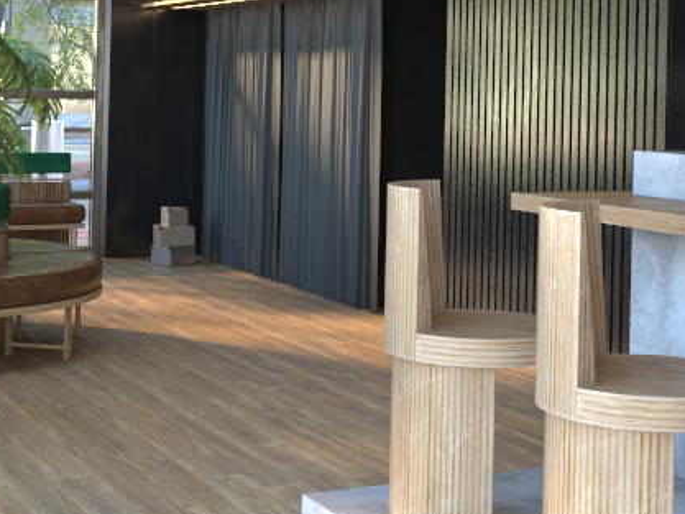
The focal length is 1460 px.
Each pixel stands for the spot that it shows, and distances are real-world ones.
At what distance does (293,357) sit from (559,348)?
4320 millimetres

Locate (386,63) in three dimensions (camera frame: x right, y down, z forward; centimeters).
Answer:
(28, -125, 931)

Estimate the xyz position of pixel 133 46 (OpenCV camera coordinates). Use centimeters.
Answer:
(-169, -170, 1176)

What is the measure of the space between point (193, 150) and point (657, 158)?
7576 millimetres

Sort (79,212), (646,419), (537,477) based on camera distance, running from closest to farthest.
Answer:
(646,419)
(537,477)
(79,212)

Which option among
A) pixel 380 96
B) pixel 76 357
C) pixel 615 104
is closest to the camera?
pixel 615 104

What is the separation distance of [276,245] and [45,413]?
440 centimetres

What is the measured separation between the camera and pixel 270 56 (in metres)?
10.6

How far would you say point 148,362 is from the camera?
747cm

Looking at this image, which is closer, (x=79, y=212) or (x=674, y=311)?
(x=674, y=311)

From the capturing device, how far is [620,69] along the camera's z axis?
22.5 feet

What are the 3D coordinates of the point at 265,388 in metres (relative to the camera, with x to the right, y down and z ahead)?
(-0.35, 0.60, 6.88)

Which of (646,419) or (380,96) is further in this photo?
(380,96)

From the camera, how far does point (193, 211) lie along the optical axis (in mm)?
12142

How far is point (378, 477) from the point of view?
5368mm

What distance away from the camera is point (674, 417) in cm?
330

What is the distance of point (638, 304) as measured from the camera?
198 inches

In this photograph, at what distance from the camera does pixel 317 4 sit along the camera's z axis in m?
9.90

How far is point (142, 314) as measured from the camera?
900 centimetres

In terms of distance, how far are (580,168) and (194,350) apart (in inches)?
88.5

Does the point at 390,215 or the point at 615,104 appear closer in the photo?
the point at 390,215

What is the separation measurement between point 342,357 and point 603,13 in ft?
7.33

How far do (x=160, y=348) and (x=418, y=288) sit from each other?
13.0 feet
